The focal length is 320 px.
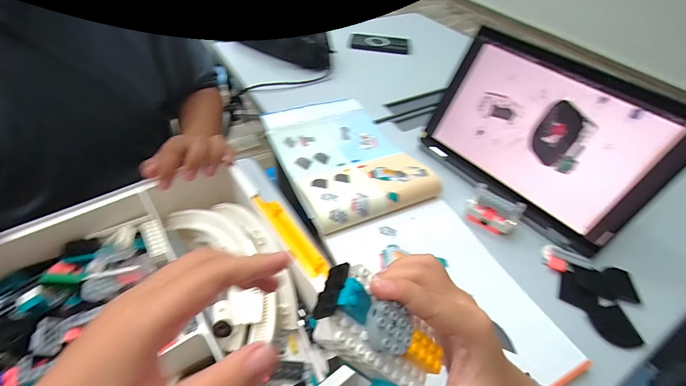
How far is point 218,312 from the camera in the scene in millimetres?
314

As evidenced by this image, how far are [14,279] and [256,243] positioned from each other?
24.1 cm

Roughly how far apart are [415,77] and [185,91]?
19.20 inches

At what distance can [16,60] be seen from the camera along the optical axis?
391 mm

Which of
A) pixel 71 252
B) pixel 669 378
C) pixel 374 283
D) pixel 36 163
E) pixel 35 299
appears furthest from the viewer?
pixel 669 378

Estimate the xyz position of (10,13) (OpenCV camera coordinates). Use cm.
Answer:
(-37.7, -20.3, 36.8)

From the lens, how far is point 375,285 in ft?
0.623

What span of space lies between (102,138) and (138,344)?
51.9cm

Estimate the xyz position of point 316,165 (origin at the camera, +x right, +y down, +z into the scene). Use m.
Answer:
(-0.042, -0.045, 0.525)

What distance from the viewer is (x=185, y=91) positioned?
0.607m

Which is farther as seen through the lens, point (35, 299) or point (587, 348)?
point (587, 348)

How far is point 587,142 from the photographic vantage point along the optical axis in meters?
0.411

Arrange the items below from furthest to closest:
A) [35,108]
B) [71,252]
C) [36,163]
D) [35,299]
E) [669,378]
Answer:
[669,378], [36,163], [35,108], [71,252], [35,299]

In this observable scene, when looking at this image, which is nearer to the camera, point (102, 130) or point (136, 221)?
point (136, 221)

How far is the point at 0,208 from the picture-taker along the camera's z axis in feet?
1.544

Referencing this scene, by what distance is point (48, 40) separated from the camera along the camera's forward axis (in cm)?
40.4

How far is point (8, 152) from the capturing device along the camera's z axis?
432 millimetres

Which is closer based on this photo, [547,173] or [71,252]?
[71,252]

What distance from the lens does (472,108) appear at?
0.505 meters

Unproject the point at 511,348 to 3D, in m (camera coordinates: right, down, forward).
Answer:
(0.182, 0.168, 0.351)

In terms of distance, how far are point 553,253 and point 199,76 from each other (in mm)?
657

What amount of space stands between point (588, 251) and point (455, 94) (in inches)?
11.38

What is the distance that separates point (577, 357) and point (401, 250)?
21.6 cm
